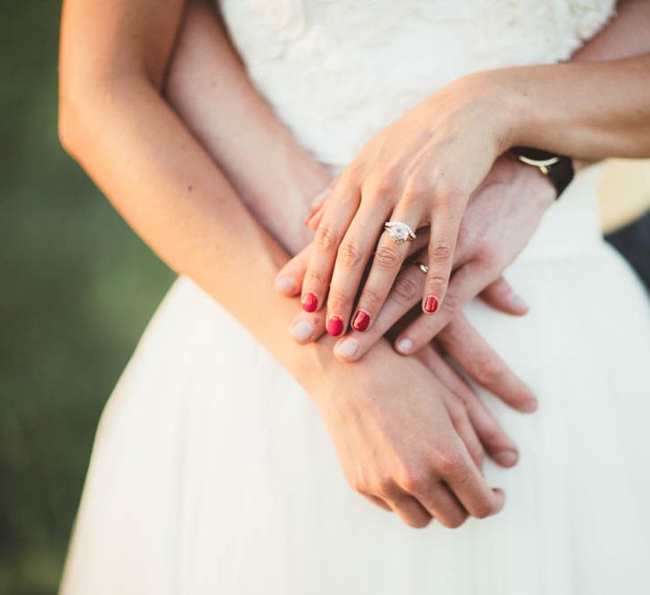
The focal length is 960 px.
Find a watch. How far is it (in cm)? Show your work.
Location: (547, 165)
Endpoints: (514, 146), (571, 179)
Size in the image = sqrt((571 - 514)^2 + (179 - 146)^2) = 66 px
Actual size ≈ 4.0 cm
Depth = focal length * actual size / size in the image = 960 * 4.0 / 66 = 58.2 cm
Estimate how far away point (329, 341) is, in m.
0.535
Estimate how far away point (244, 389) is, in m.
0.578
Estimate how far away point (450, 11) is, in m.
0.577
